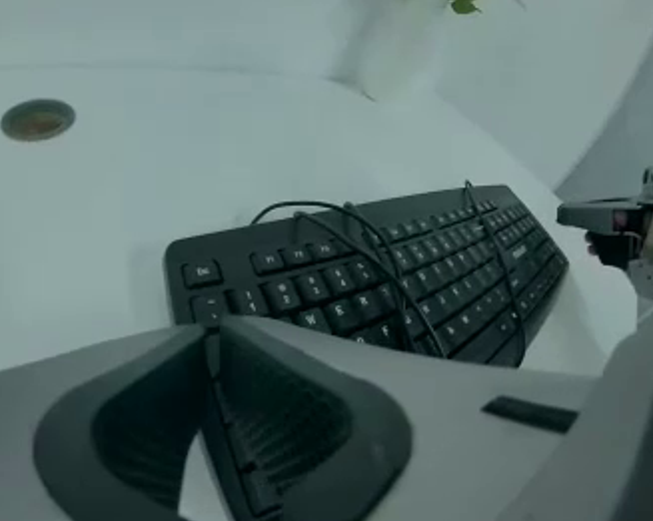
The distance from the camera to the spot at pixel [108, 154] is 18.1cm.
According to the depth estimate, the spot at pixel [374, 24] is 41.6cm from the camera.
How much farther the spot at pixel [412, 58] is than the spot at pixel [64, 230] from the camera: 28.7cm.
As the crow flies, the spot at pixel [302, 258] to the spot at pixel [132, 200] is 12.1cm.
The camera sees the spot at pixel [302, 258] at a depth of 19.1cm.
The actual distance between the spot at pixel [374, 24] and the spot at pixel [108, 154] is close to 46.8cm.
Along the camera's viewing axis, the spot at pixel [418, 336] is 20.2cm out.
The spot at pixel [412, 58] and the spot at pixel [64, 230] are 51.7cm apart.
